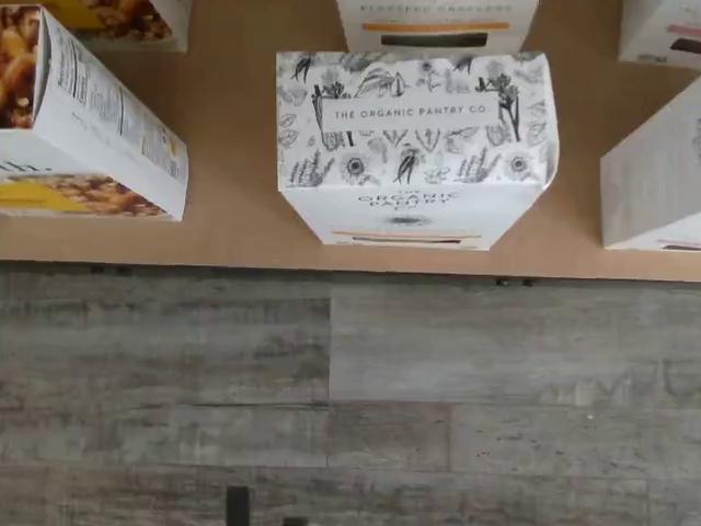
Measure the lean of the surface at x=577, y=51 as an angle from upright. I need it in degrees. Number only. 90
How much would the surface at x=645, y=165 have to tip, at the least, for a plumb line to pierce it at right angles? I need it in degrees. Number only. 89
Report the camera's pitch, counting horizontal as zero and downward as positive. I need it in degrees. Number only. 82
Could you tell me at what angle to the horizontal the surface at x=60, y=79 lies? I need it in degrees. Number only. 88
